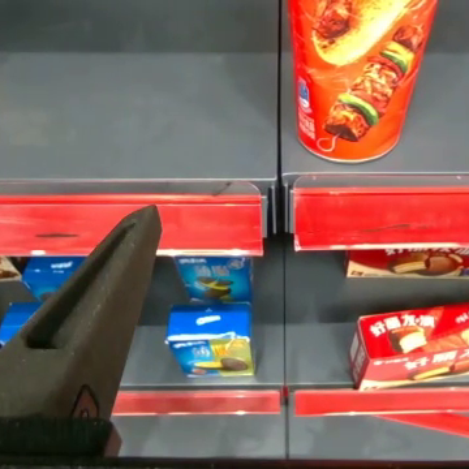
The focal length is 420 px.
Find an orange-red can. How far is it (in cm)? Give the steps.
Position in the image: (357, 78)
Endpoints: (296, 81), (414, 81)
Apparent size = 414 - 296 = 118 px
True size ~ 6.4 cm
Depth = focal length * true size / apparent size = 420 * 6.4 / 118 = 22.8 cm
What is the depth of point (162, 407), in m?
0.56
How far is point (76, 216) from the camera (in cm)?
25.2
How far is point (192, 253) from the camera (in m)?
0.26
